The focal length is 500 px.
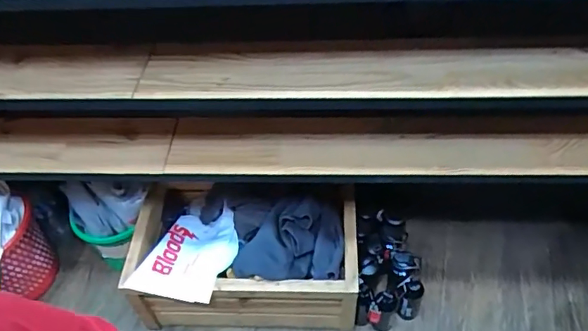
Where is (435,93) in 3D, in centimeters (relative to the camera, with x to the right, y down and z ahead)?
(26.5, -13.5, 93.2)

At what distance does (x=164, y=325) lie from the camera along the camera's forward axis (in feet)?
5.037

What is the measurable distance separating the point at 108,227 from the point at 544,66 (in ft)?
3.875

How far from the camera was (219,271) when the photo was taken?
4.446 feet

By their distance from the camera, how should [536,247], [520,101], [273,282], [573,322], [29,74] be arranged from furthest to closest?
[536,247] → [573,322] → [273,282] → [29,74] → [520,101]

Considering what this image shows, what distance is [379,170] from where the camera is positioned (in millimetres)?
1123

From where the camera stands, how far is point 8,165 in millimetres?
1166

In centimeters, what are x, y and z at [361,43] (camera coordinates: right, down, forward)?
(13.8, -24.8, 101.4)

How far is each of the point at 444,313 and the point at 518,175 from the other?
646 millimetres

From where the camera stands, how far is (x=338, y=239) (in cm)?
140.0

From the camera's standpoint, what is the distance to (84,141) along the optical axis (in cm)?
120.4

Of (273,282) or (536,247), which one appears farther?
(536,247)

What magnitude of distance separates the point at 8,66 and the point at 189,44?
1.243 ft

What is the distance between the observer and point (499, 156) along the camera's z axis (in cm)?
108.1

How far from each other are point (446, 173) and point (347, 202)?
0.364m

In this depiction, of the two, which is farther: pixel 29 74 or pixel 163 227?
pixel 163 227

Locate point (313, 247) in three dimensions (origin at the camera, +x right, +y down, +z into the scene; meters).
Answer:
(0.054, 0.229, 1.394)

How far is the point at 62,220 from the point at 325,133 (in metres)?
1.032

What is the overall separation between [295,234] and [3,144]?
29.66 inches

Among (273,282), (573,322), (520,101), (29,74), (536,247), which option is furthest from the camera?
(536,247)

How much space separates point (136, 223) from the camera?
1.493m

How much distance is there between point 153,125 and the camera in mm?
1215

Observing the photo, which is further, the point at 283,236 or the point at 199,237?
the point at 199,237
